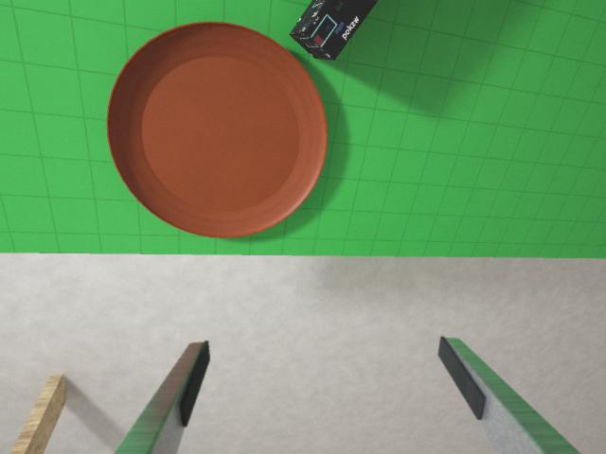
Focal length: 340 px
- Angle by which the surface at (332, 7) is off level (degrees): 0 degrees
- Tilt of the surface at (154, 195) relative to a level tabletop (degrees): 21 degrees
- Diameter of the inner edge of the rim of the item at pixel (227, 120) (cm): 26 cm
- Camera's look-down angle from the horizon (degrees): 60 degrees
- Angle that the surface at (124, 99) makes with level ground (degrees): 24 degrees
